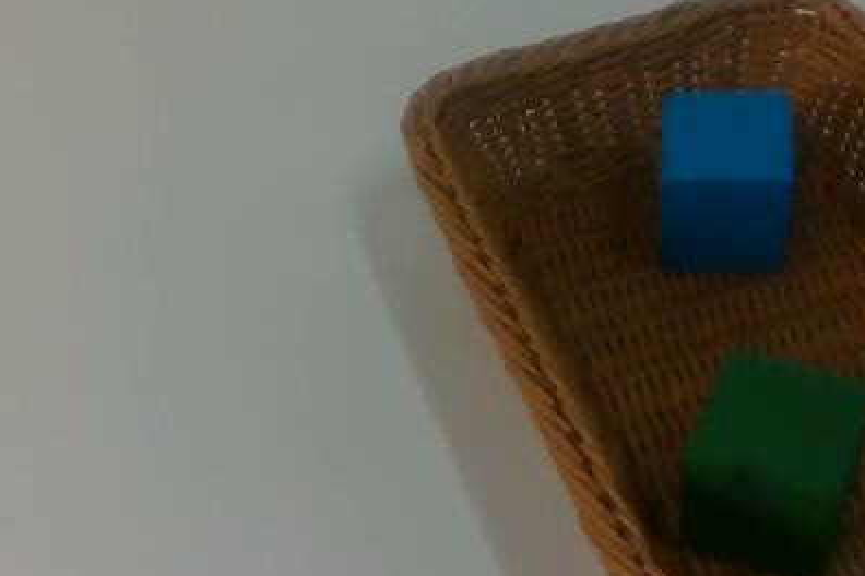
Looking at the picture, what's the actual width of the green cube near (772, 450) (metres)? ~0.05m
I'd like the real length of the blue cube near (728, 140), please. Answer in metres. ~0.07m
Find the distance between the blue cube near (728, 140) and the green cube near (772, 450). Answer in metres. ~0.15m
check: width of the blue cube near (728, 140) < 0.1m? yep
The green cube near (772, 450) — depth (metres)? ~0.41m
